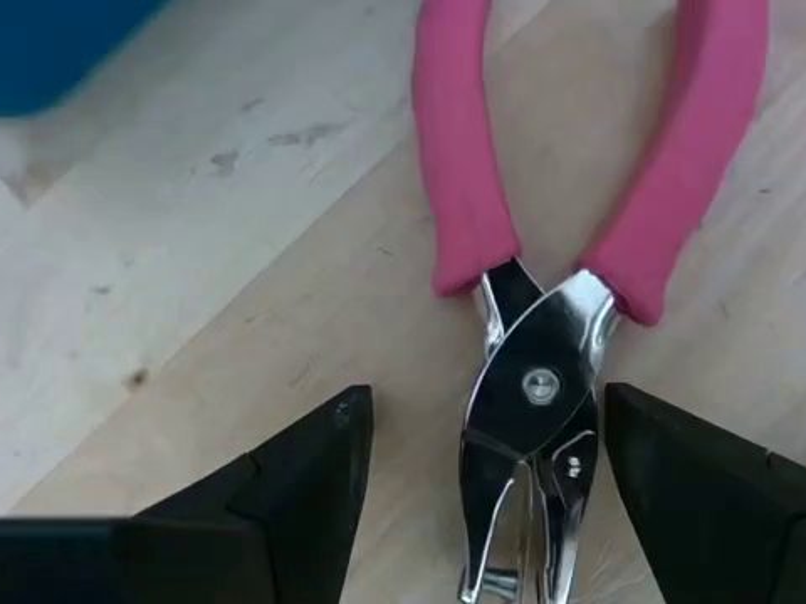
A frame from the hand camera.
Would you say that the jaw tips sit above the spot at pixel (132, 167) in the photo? no
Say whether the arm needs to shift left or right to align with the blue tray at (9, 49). left
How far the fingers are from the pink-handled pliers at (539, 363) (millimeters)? 16 mm
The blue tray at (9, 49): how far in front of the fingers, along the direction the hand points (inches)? 0.6 in
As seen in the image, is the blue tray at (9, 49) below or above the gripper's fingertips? above
